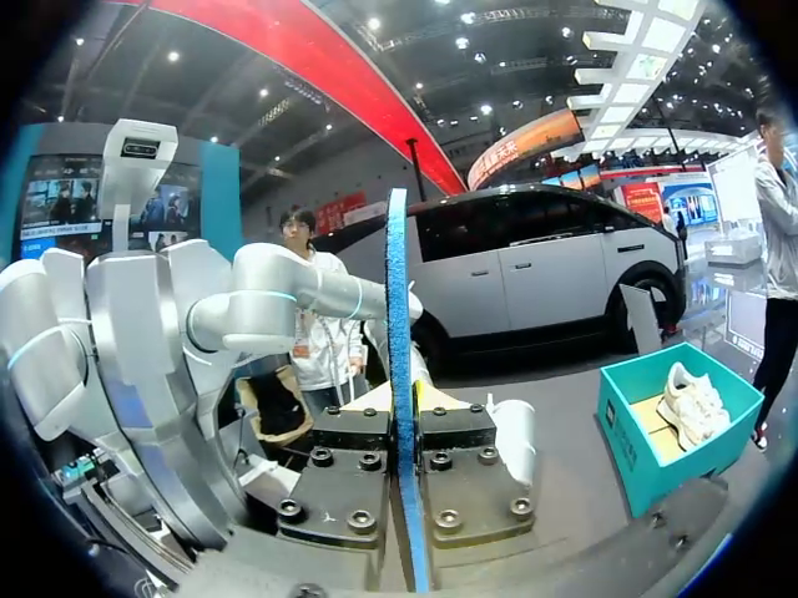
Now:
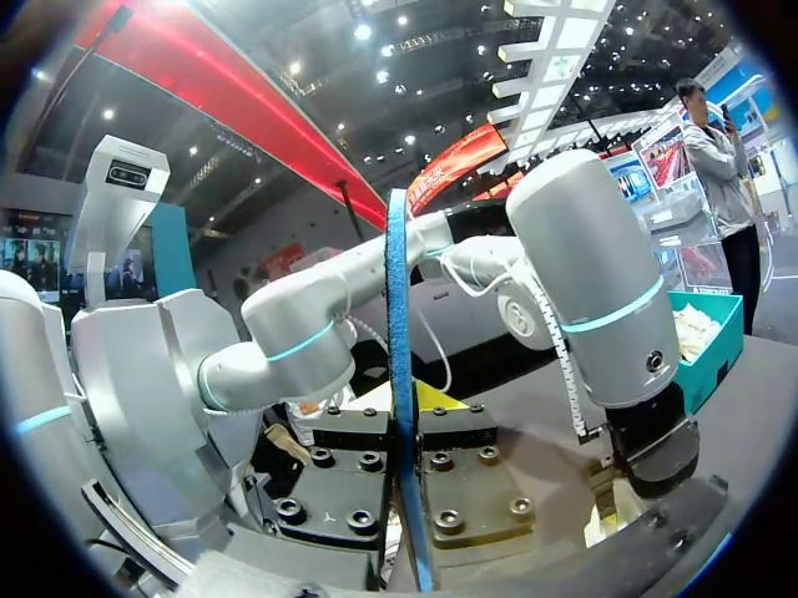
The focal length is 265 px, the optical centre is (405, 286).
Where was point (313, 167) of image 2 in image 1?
[384, 122]
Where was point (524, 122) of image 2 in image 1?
[604, 115]
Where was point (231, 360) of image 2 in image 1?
[209, 307]
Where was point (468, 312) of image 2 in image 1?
[504, 296]
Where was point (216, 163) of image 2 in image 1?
[286, 106]
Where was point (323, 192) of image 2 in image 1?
[392, 147]
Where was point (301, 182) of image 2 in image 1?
[370, 134]
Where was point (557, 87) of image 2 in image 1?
[641, 87]
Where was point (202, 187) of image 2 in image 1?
[270, 127]
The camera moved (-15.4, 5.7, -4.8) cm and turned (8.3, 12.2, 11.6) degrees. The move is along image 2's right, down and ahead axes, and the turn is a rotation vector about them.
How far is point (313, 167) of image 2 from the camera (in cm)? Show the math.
Match in image 1: (384, 122)
Lens distortion: too large to triangulate
Estimated depth ≈ 547.8 cm
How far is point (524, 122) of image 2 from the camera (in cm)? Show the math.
Match in image 1: (604, 115)
Lens distortion: too large to triangulate
Estimated depth ≈ 574.8 cm
